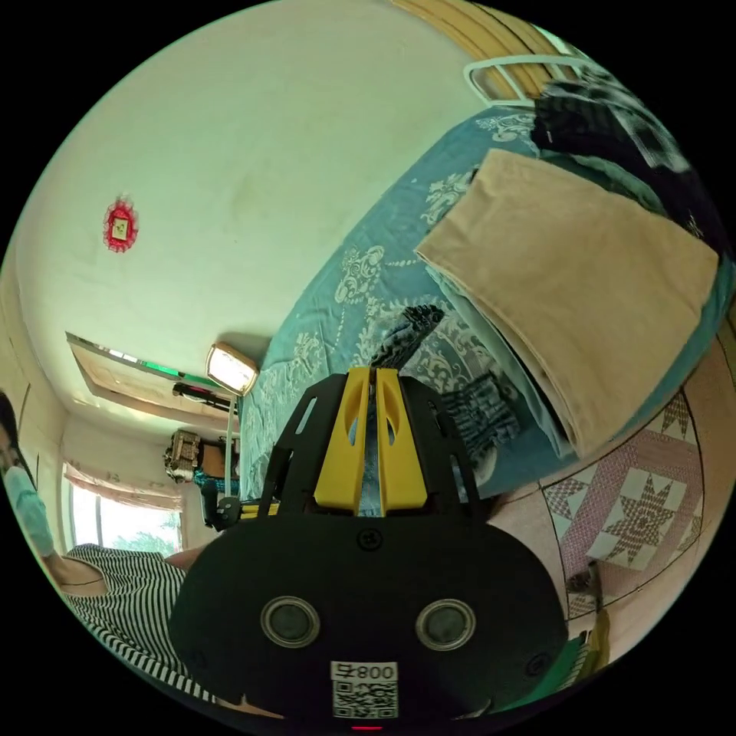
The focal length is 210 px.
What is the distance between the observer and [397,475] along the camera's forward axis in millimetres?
66

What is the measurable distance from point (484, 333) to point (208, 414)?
9.607 ft

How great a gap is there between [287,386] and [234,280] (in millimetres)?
637

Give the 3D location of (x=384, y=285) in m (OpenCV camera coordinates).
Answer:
(0.047, -0.237, 0.557)

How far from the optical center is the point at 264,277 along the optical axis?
97.4 centimetres

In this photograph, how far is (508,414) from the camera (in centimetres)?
24.0

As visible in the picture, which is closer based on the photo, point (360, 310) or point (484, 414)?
point (484, 414)

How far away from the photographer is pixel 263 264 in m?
0.908

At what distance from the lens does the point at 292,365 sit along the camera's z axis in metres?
0.932

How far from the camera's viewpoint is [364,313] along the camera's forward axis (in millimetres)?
594

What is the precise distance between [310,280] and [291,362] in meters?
0.449

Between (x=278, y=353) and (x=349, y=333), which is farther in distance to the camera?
(x=278, y=353)

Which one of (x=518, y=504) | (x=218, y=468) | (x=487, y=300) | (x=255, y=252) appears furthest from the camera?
(x=218, y=468)

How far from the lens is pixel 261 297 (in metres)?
1.067

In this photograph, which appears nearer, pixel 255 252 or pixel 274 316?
pixel 255 252

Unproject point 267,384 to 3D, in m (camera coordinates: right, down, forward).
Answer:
(-0.588, 0.068, 1.183)

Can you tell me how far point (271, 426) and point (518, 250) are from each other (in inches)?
43.59

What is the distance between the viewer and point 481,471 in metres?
0.257

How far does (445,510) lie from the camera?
54 millimetres

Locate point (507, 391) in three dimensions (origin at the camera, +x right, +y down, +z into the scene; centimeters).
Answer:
(19.5, 2.6, 26.2)

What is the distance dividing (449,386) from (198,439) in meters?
3.206

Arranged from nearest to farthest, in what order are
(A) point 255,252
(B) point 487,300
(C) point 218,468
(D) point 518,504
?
(B) point 487,300 < (D) point 518,504 < (A) point 255,252 < (C) point 218,468

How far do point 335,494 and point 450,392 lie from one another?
0.295 meters
